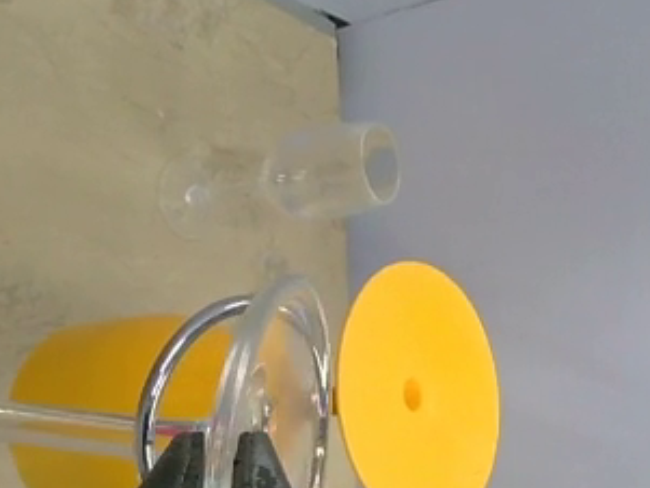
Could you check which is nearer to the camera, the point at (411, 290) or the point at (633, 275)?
the point at (411, 290)

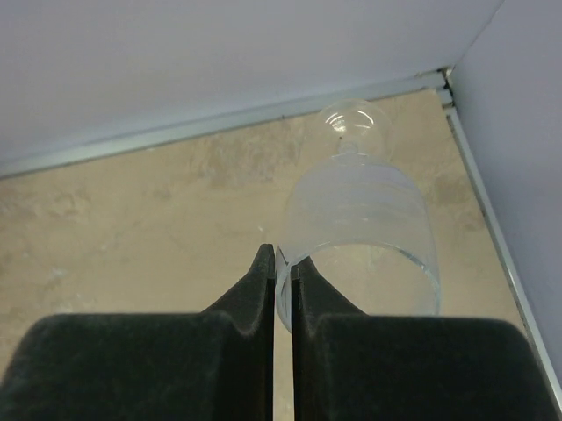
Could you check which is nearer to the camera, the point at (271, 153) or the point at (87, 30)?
the point at (87, 30)

